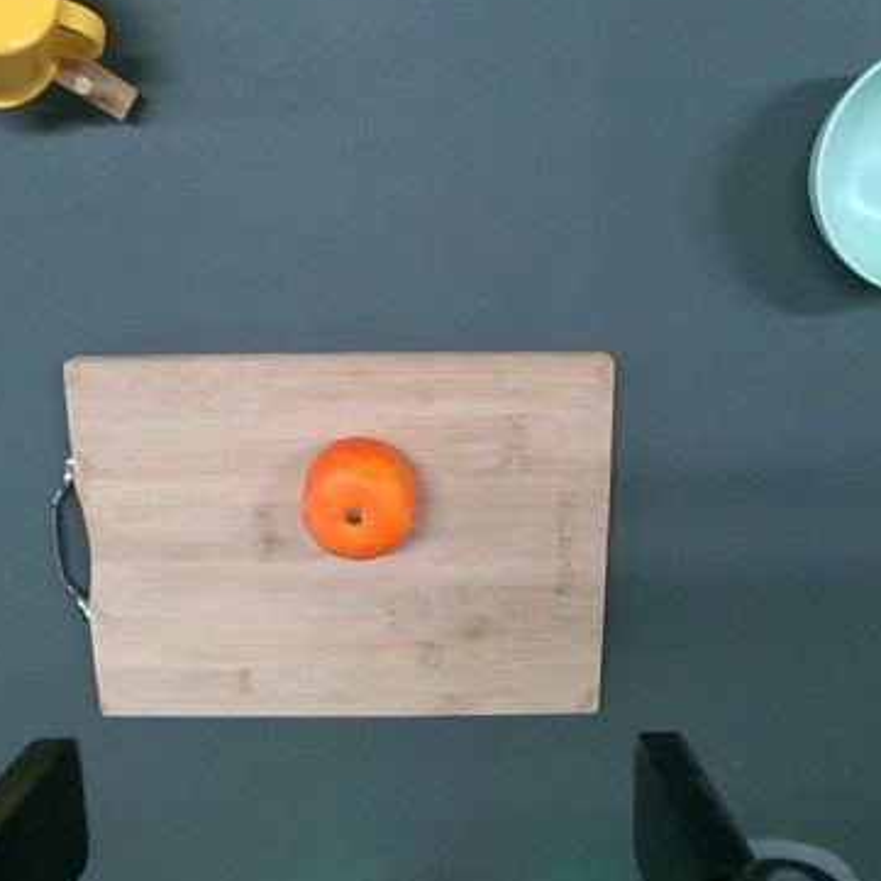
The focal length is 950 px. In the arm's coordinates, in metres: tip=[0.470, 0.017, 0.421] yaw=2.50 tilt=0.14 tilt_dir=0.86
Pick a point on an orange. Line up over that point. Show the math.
Orange: pixel (362, 496)
Where the gripper would land: (411, 385)
Offset right in the picture ≈ -0.027 m
Offset up in the picture ≈ -0.053 m
Picture right, in the arm's axes = (cos(yaw), sin(yaw)) = (cos(2.50), sin(2.50)) = (-0.801, 0.598)
Picture up, in the arm's axes = (-sin(yaw), cos(yaw)) = (-0.598, -0.801)
Move = offset right × picture right + offset up × picture up = -0.027 × (-0.801, 0.598) + (-0.053) × (-0.598, -0.801) = (0.053, 0.026) m
New position = tip + move = (0.470, 0.017) + (0.053, 0.026) = (0.523, 0.043) m
Length of the move = √(0.053² + 0.026²) = 0.059 m
Already lined up (within 0.02 m)? 0.059 ≥ 0.02, so no
